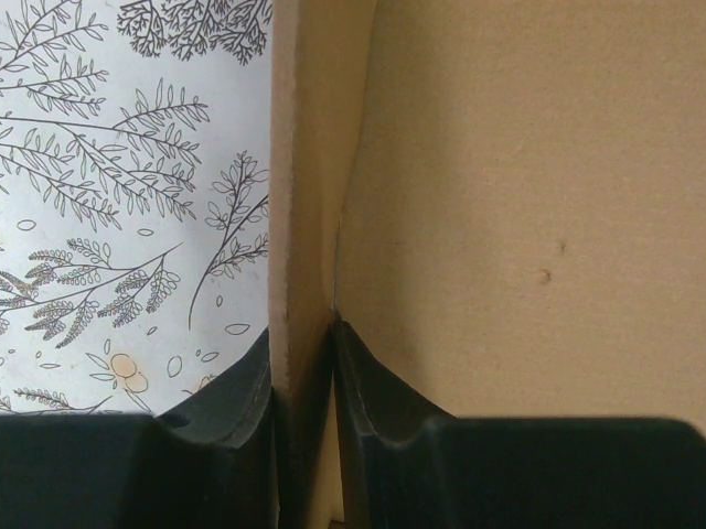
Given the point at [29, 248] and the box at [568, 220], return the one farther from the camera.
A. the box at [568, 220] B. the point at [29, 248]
B
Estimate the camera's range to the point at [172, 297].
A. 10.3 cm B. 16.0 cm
B
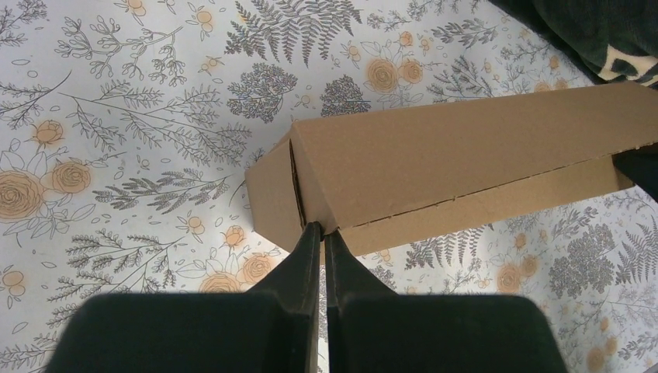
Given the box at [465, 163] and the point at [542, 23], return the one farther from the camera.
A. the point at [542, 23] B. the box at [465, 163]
A
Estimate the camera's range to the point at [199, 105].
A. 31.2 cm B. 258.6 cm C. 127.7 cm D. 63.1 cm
A
